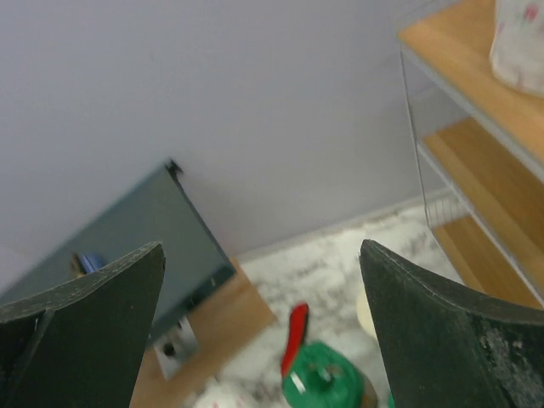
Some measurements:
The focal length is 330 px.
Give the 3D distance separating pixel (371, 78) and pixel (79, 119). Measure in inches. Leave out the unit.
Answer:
19.5
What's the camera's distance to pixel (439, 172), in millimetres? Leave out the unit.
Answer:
452
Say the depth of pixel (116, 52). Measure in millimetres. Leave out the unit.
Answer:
499
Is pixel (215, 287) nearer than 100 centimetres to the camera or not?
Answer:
Yes.
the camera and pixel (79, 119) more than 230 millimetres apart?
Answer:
Yes.
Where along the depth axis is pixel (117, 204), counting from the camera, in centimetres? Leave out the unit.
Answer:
61.8
